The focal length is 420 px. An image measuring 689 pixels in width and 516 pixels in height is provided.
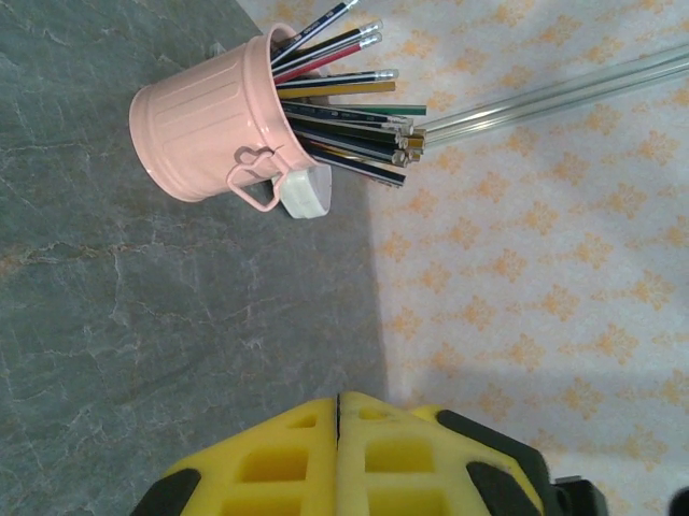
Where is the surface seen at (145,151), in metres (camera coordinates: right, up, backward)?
(-0.132, 0.074, -0.287)

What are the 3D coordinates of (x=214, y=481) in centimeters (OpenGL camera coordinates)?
(-1.8, -3.2, -6.0)

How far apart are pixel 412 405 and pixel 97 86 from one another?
24.98 inches

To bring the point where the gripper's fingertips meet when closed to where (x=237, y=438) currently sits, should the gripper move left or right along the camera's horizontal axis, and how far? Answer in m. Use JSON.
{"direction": "left", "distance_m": 0.019}

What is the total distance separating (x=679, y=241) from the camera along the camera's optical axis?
0.610 meters

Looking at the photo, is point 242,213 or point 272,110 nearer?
point 272,110

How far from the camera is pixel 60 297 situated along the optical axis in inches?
8.74

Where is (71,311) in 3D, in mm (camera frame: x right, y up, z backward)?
(-144, -28, -226)

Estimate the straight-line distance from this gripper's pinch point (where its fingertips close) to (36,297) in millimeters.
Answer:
194

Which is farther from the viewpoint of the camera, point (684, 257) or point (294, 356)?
point (684, 257)

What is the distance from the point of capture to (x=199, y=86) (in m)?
0.268

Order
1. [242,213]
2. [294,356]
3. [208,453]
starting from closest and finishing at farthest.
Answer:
[208,453] < [242,213] < [294,356]

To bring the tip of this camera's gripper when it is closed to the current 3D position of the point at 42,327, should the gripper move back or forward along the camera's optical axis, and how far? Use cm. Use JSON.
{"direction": "forward", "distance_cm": 11.8}

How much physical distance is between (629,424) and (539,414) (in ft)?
0.373

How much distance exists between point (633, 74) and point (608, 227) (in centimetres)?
24.5

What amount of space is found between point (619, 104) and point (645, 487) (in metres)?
0.571

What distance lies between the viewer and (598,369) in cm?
61.6

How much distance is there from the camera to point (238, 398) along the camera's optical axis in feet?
1.116

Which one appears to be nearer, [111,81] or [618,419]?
[111,81]

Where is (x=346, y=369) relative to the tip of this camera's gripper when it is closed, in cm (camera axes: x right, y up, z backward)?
(0.8, -10.9, -45.7)

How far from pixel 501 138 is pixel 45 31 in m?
0.686

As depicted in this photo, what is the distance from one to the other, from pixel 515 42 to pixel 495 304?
39.9 cm

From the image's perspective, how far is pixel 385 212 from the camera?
813mm

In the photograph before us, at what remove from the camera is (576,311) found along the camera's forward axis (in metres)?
0.644

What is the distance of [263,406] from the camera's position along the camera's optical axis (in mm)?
369

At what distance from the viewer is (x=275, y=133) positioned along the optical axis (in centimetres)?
25.8

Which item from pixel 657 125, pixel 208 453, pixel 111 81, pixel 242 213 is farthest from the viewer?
pixel 657 125
